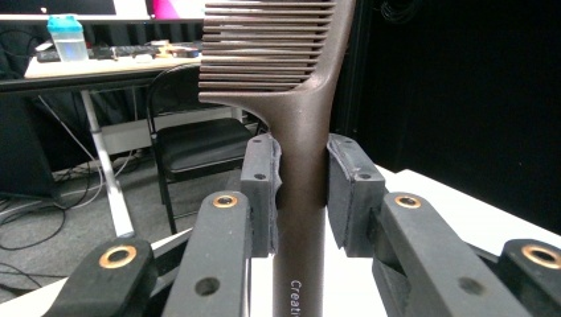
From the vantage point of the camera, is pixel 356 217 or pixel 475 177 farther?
pixel 475 177

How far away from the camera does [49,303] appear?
31.2cm

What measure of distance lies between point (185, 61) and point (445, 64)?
3.192 ft

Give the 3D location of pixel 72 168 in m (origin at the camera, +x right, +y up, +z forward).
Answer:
(-1.182, -0.055, 1.615)

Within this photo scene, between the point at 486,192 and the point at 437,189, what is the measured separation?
71.9 centimetres

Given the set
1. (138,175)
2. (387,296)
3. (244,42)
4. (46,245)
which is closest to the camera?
(387,296)

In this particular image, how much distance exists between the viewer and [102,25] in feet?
4.886

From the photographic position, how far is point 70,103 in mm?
1469

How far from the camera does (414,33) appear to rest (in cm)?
115.4

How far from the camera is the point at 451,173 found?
1.141 metres

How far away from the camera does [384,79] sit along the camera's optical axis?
4.419 feet

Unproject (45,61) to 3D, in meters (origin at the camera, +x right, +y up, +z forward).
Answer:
(-0.842, 0.349, 1.020)

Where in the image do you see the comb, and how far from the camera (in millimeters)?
(301,164), 99 millimeters

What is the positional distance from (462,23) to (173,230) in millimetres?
1361

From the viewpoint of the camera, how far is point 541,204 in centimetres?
88.5

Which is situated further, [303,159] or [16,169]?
[16,169]

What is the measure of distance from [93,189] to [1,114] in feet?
1.852

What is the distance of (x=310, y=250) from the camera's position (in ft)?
0.340
